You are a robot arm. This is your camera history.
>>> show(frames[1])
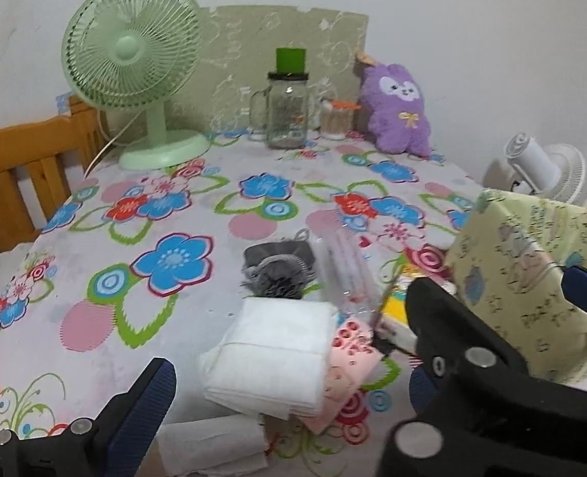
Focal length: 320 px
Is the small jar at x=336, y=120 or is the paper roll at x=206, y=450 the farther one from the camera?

small jar

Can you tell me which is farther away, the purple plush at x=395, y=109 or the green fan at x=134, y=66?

purple plush

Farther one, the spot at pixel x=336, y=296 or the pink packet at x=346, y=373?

spot at pixel x=336, y=296

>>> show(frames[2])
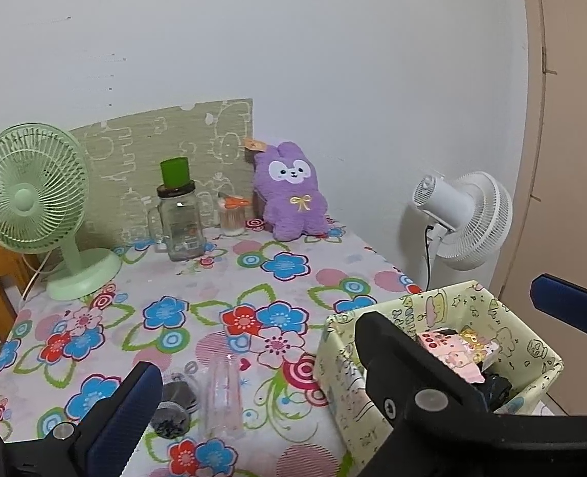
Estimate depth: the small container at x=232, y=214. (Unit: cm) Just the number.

63.7

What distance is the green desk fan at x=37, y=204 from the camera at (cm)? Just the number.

34.7

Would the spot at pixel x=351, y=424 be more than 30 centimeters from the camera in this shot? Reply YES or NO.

NO

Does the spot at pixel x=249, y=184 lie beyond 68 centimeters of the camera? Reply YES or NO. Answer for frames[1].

NO

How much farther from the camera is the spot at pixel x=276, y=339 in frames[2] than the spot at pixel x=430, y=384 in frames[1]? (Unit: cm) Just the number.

30.9

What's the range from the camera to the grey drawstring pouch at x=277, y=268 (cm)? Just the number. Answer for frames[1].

23.3

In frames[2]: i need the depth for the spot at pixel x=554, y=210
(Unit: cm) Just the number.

87.3

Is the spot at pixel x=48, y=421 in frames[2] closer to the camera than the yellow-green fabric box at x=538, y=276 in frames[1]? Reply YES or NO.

NO

